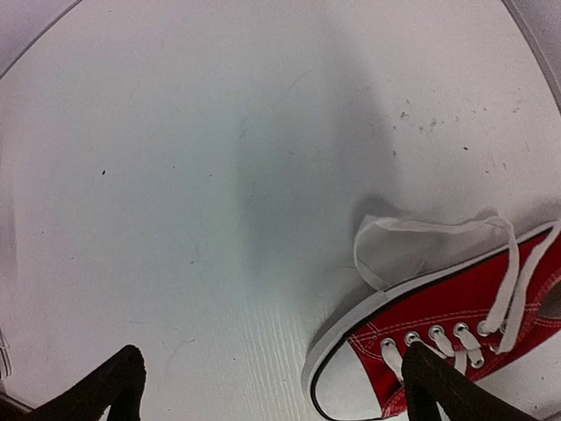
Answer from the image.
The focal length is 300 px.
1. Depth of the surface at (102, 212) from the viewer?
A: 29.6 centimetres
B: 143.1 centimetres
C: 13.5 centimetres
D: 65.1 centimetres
A
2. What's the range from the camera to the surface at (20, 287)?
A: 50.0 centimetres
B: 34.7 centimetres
B
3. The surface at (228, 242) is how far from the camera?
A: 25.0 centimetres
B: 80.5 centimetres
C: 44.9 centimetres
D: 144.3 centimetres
A
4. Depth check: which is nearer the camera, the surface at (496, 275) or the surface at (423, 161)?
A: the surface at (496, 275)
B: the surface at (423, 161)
A
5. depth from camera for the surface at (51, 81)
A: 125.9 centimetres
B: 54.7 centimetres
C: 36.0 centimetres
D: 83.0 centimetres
C
